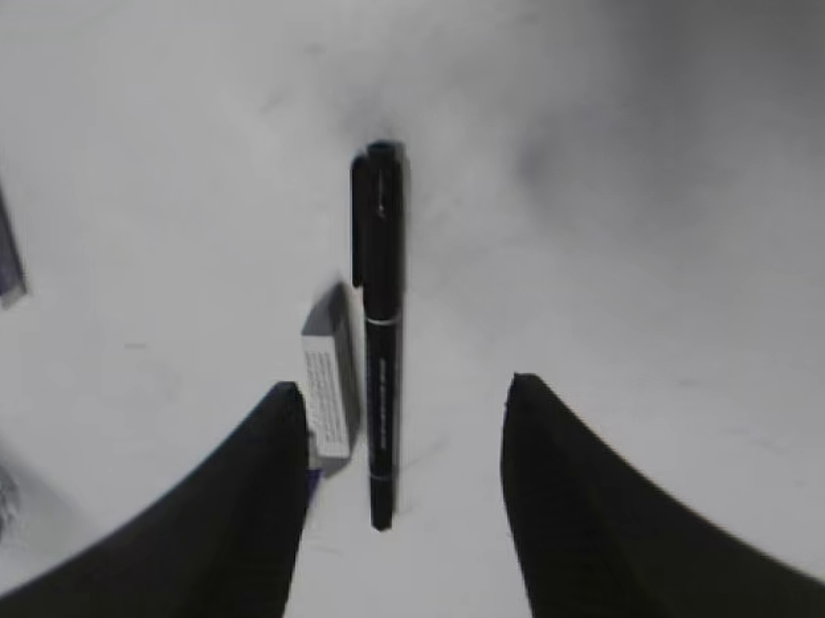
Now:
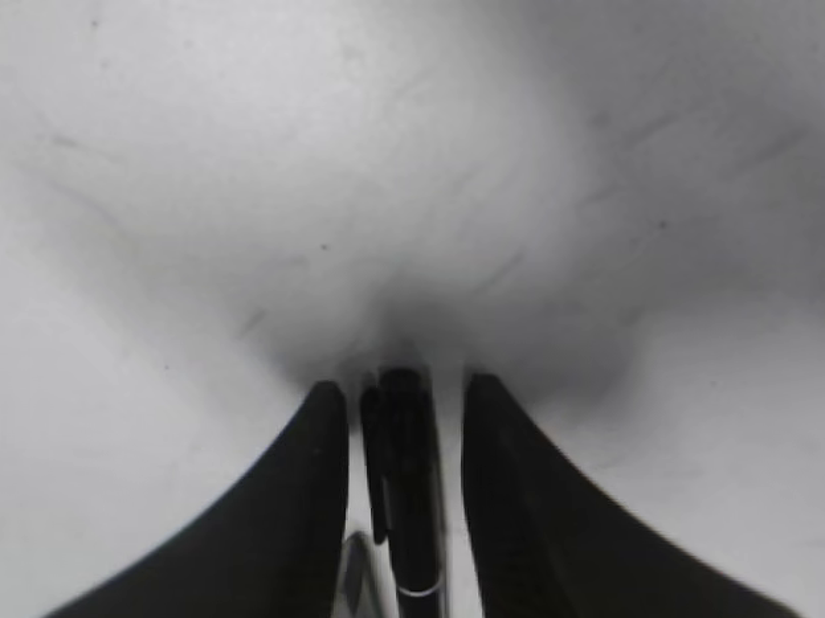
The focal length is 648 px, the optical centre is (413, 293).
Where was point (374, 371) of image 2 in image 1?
[363, 147]
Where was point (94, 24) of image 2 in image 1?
out of view
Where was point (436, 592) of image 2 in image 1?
[393, 326]
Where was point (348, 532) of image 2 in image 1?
[333, 277]
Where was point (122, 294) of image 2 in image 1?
[188, 60]
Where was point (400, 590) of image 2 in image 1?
[367, 322]
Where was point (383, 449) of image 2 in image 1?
[365, 199]
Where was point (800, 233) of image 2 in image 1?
[666, 55]
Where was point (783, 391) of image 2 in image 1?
[649, 181]
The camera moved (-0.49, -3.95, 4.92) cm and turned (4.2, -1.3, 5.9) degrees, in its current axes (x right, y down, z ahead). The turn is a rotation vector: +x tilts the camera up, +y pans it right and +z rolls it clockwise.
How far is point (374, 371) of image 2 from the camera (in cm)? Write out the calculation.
Match in image 1: (363, 147)
Lens distortion: small
Corrected for the turn = (363, 147) rotated by (-4.2, 1.3, -5.9) degrees = (366, 201)
Parallax in y = 201 − 371 = -170 px
Pixels from centre = 201 − 293 = -92 px
Depth = (focal length × move down − pixels from centre × move ahead) / parallax = (648 × (-3.95) − (-92) × 4.92) / (-170) = (-2559.6 − (-452.64)) / (-170) = -2106.96 / (-170) = 12.4 cm
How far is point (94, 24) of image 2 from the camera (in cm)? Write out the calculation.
Match in image 1: out of view, so can't triangulate
Estimated depth ≈ 9.6 cm
